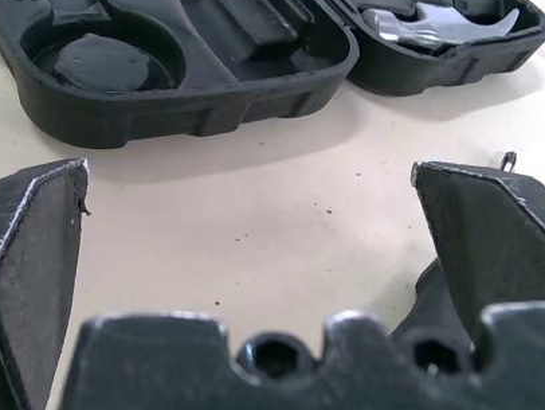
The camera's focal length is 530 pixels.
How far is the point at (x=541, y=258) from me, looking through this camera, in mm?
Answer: 72
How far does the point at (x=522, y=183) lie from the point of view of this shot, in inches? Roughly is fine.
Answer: 3
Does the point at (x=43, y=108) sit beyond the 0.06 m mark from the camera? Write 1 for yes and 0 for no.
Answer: 1
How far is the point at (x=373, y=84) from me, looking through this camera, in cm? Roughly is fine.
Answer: 25
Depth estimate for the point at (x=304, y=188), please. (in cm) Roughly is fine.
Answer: 20
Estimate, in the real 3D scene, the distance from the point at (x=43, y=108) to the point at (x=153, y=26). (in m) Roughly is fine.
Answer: 0.06
